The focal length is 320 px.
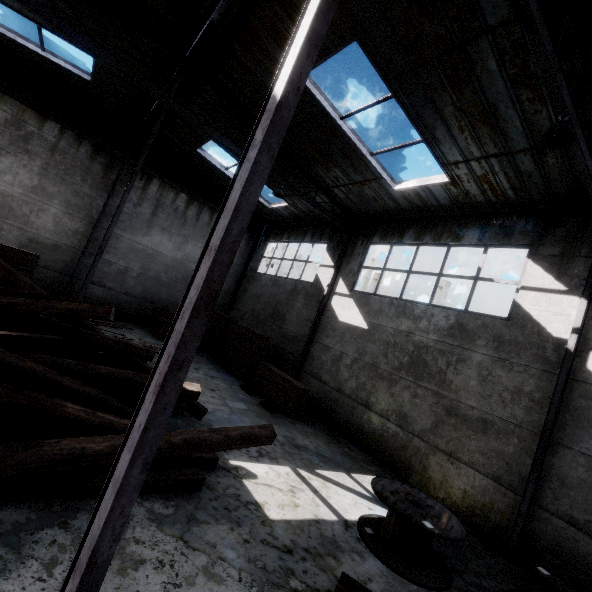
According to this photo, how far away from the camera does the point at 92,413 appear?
171 inches

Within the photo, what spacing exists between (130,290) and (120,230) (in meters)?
3.00

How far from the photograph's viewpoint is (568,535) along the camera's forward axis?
596cm

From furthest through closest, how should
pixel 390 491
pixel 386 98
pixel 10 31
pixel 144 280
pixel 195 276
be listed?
pixel 144 280
pixel 10 31
pixel 386 98
pixel 390 491
pixel 195 276

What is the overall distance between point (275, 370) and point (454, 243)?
7242 millimetres

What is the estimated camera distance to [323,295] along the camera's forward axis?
1314cm

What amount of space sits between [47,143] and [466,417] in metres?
18.6

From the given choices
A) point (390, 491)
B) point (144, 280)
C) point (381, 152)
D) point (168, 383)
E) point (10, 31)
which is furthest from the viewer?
point (144, 280)

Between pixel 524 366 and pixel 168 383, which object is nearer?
pixel 168 383

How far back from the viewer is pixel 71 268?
1484 cm

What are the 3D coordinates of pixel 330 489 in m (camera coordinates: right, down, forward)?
(0.69, 3.90, 6.48)

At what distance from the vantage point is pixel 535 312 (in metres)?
7.55

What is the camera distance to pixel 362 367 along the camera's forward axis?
35.3 feet

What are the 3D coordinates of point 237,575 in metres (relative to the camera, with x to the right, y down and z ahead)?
(-0.66, 3.13, 3.61)

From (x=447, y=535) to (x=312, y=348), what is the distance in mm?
8473

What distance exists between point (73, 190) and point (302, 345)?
12385mm

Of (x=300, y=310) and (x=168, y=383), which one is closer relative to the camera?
(x=168, y=383)

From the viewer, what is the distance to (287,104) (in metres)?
2.01

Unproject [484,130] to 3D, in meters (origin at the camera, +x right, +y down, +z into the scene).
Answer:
(4.08, -3.59, 6.88)

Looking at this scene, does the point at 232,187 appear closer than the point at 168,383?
No

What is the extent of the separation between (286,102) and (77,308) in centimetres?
511

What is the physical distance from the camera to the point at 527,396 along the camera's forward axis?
280 inches

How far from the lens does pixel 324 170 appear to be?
11.2 meters
